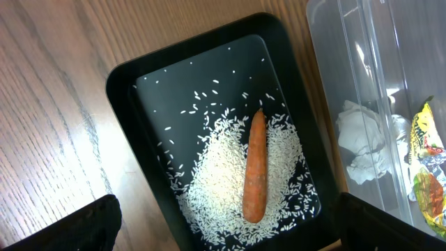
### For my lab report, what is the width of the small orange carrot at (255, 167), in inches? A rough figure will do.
The small orange carrot at (255, 167): about 1 in.

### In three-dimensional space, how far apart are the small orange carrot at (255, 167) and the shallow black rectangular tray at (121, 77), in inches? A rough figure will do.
That's roughly 7 in.

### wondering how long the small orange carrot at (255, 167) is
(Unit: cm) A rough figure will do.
Maybe 13 cm.

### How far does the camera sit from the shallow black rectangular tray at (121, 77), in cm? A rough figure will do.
The depth is 23 cm.

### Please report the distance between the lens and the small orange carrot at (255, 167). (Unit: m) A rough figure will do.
About 0.26 m from the camera.

